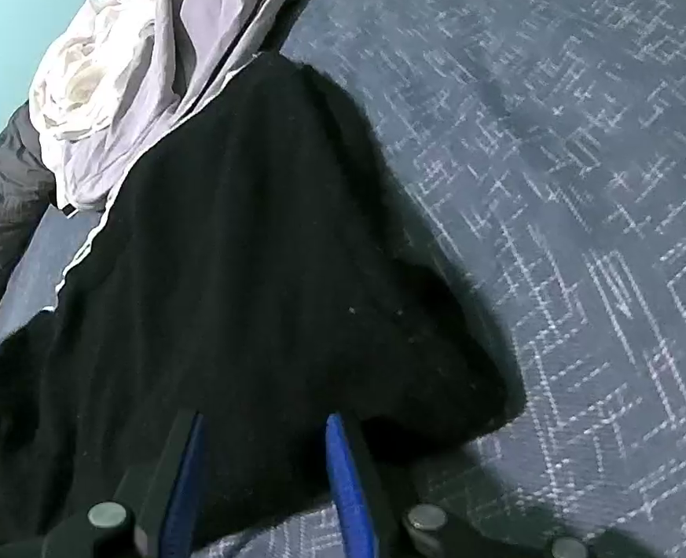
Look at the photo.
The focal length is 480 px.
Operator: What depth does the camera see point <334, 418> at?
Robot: 4.5 inches
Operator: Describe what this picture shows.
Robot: A gripper with blue-lined fingers is over a piece of black fabric lying on a patterned blue-grey surface, with white, light grey and dark cloth items nearby.
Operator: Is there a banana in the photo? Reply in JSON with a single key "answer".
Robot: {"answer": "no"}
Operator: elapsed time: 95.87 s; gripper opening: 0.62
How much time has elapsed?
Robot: The elapsed time is 95.87 s.
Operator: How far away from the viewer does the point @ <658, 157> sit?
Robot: 4.5 inches
